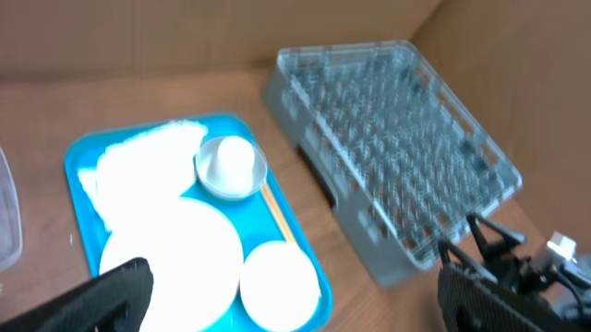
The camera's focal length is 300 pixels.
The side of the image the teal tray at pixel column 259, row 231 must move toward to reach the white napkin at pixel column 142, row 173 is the left.
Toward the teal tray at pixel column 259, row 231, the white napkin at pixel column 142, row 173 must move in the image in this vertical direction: down.
